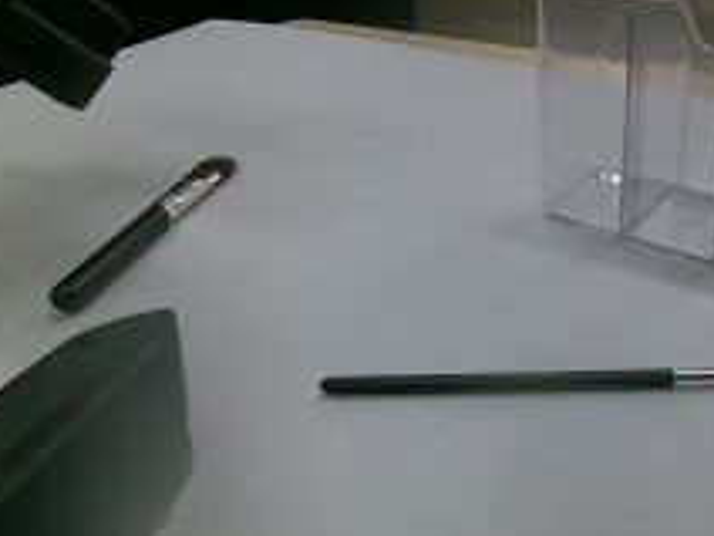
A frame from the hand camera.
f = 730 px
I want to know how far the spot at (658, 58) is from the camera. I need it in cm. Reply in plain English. Looks like 24.8 cm.
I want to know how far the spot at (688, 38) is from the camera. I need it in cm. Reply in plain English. Looks like 23.6 cm.
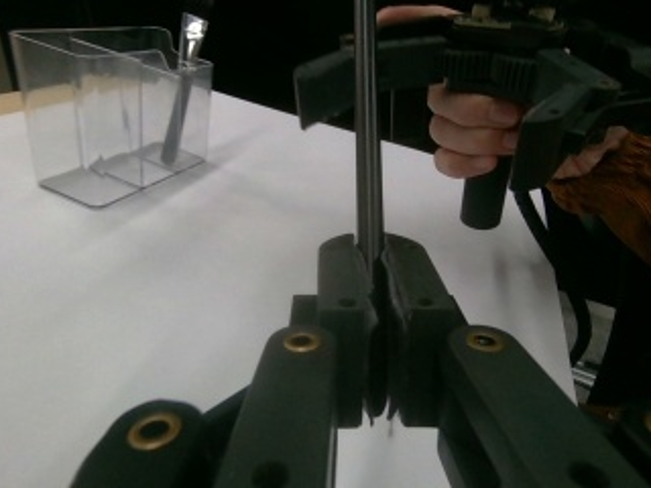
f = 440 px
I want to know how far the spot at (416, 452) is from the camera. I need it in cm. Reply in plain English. Looks like 18.7 cm.
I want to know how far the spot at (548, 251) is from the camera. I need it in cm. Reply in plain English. Looks like 35.4 cm.
